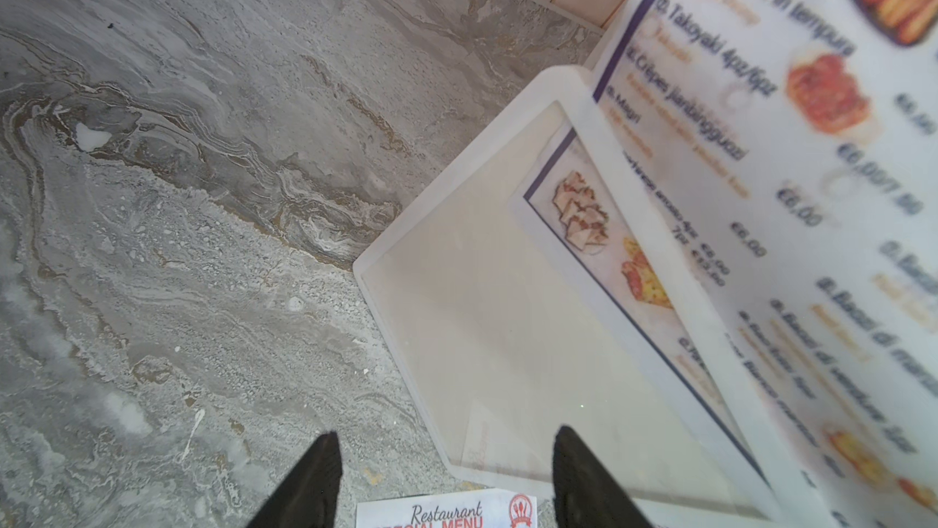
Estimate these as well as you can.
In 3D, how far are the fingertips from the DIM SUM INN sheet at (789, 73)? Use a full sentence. From the fingertips, the distance to the DIM SUM INN sheet at (789, 73) comes to 4.7 inches.
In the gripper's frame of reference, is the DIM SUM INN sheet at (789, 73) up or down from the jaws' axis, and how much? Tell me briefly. Move 3.2 inches up.
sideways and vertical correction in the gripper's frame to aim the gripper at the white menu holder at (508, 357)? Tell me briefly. It's 1.2 inches right and 1.9 inches down.
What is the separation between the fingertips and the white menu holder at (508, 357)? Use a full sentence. The white menu holder lies roughly 3.8 inches from the fingertips.
